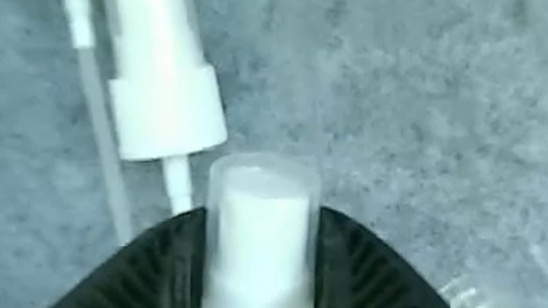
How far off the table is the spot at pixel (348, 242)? 1.6 inches
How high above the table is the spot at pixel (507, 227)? 0.0 inches
